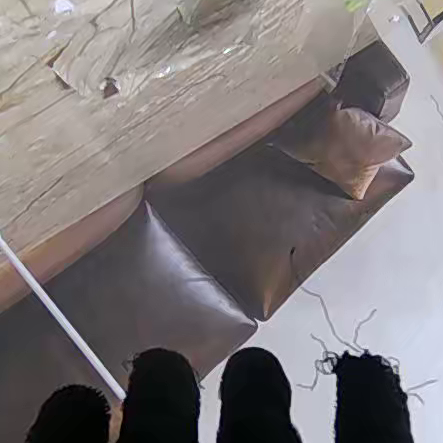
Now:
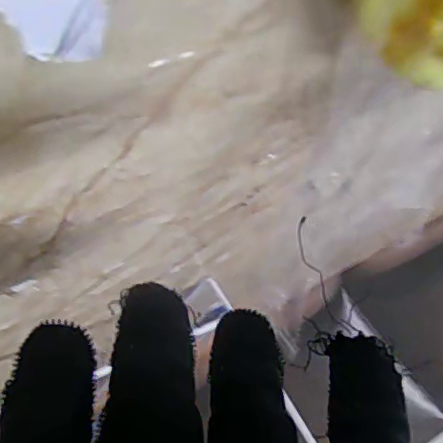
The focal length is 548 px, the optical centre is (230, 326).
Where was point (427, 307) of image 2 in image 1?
[231, 216]
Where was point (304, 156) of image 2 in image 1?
[39, 45]
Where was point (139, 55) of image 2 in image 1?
out of view
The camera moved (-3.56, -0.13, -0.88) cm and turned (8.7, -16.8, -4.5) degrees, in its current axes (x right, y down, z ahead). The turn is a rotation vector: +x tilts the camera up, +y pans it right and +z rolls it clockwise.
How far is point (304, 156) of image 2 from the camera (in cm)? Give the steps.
In image 1: (39, 45)
Lens distortion: small
Without the rotation = (39, 45) rotated by (-8.7, 16.8, 4.5) degrees = (230, 148)
Shift in x = 230 − 304 = -74 px
Pixels from centre = 230 − 230 = 0 px
Depth = (focal length × move right − pixels from centre × move ahead) ÷ shift = (548 × (-3.56) − 0 × (-0.88)) ÷ (-74) = (-1950.88 − 0) ÷ (-74) = -1950.88 ÷ (-74) = 26.4 cm
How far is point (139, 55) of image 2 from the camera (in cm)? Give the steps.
In image 1: out of view, so can't triangulate
Depth ≈ 13.3 cm
